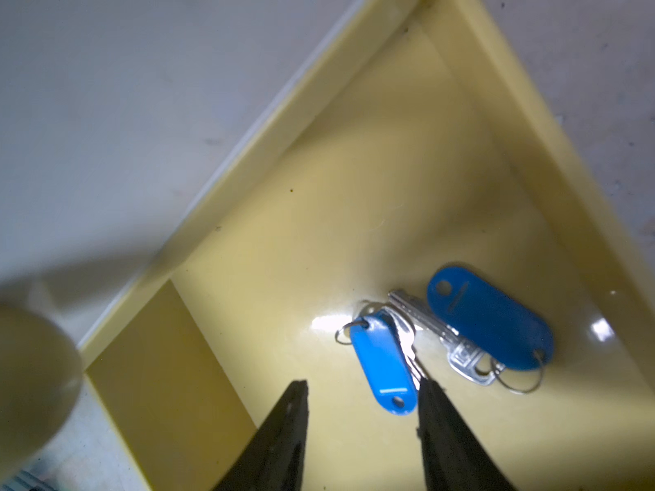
Distance of the surface at 594,430 from the lens? (Unit: cm) Round it. Use a full sentence.

Seen from the camera, the surface at 594,430 lies at a depth of 10 cm.

what's the real distance the surface at 594,430 to the surface at 634,346
(Unit: cm) Round it. Use a full sentence.

The surface at 594,430 and the surface at 634,346 are 3 cm apart.

Find the depth of the surface at 141,359. (Unit: cm) Round it. Use a full sentence.

The range from the camera to the surface at 141,359 is 16 cm.

